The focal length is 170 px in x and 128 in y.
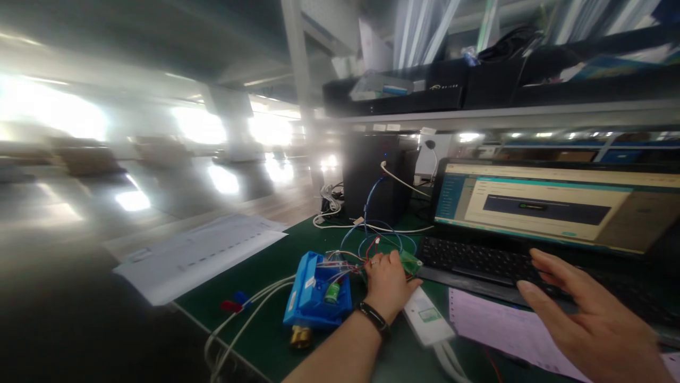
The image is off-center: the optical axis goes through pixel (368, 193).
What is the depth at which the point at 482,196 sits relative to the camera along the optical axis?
43.8 cm

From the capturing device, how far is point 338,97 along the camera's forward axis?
431 millimetres

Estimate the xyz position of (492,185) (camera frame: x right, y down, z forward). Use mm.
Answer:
(308, -26, 417)

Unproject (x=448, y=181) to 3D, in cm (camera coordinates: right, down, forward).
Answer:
(22.0, -4.0, 46.2)

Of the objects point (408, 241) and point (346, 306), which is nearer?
point (346, 306)

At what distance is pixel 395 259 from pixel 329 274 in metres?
0.15

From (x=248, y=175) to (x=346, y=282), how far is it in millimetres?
8982

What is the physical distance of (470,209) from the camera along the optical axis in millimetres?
462

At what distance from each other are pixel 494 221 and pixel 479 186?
0.13 metres

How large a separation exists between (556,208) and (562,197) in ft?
0.12

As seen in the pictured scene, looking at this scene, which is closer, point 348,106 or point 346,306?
point 346,306

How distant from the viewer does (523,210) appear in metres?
0.42

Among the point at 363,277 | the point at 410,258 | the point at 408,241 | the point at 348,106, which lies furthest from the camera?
the point at 408,241

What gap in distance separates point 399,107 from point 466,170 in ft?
0.86

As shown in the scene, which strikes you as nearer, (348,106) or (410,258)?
(410,258)

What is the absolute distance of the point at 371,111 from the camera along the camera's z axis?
422mm

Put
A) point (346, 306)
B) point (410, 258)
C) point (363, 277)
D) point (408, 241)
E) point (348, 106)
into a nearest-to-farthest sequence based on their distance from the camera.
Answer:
point (346, 306)
point (363, 277)
point (410, 258)
point (348, 106)
point (408, 241)

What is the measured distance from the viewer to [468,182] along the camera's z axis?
440mm

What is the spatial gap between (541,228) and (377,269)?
0.43 m

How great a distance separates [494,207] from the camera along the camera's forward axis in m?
0.43

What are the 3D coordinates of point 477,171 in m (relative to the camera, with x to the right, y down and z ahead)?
(0.274, -0.072, 0.421)

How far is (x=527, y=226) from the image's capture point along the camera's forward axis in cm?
42.4

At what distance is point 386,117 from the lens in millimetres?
434
